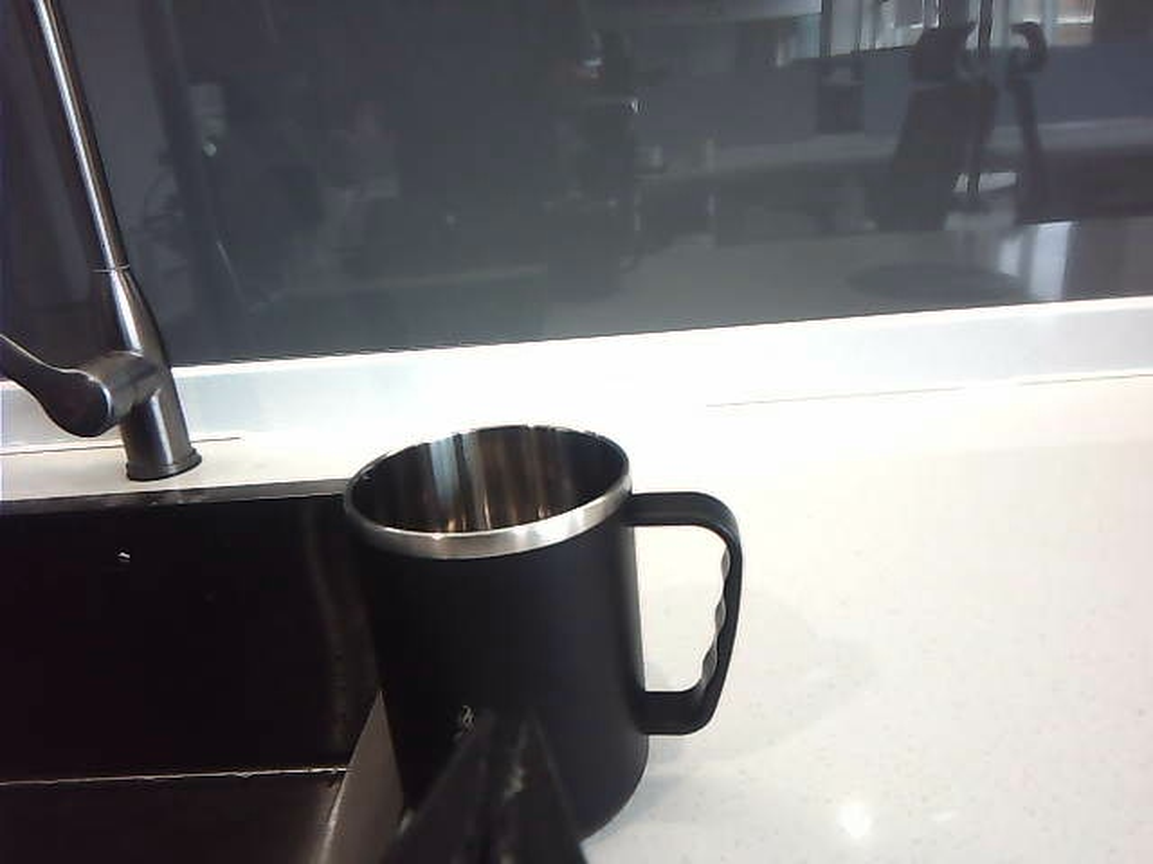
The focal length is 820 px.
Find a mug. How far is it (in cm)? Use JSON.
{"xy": [514, 603], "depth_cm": 20.6}
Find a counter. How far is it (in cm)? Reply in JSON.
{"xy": [937, 596], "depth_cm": 35.6}
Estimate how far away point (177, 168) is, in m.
0.59
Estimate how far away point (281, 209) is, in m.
0.60
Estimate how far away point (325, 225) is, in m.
0.60
